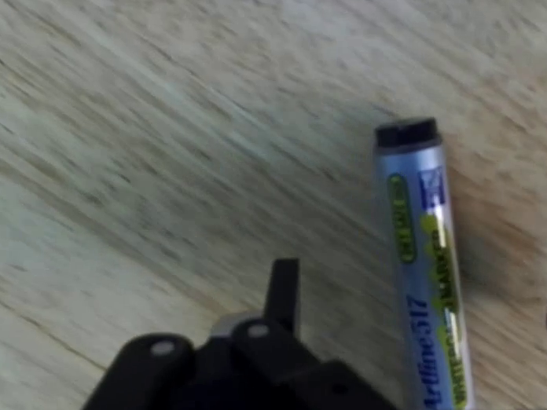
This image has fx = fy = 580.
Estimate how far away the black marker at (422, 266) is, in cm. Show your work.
True span ≈ 1.6 cm
Opposite edges: (398, 270), (457, 262)
Span in pixels = √((457 - 398)² + (270 - 262)²) = 60 px
Distance from the camera = focal length · true span / span in pixels = 580 · 1.6 / 60 = 15.5 cm
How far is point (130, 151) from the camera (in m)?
0.171
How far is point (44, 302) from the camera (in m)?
0.185
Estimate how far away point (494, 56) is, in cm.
15.8
